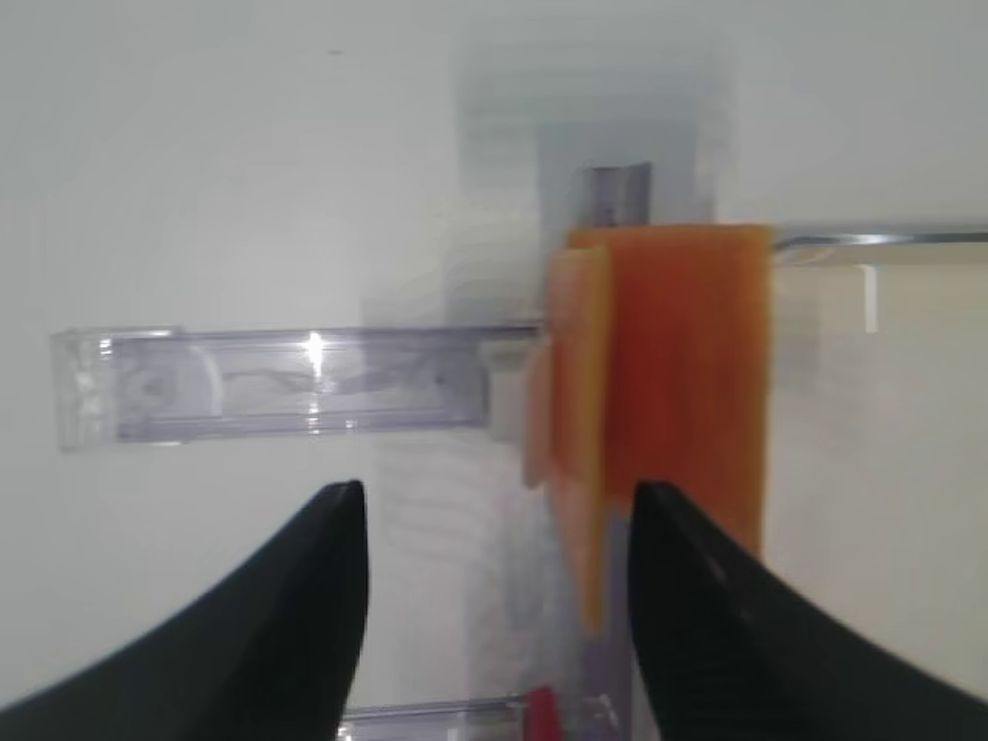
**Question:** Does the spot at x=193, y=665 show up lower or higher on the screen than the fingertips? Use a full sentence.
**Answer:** In the photo, the spot at x=193, y=665 appears lower than the fingertips.

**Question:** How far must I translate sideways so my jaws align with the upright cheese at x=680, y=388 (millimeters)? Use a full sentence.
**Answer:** I need to move sideways to line up with the upright cheese at x=680, y=388, and the move is 47 mm right.

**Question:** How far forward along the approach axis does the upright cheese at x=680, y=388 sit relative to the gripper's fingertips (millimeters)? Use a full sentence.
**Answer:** Counting only the direction the gripper points, the upright cheese at x=680, y=388 is ahead of the jaw tips by 73 mm.

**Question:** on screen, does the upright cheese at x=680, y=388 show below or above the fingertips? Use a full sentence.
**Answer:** In the photo, the upright cheese at x=680, y=388 is above the fingertips.

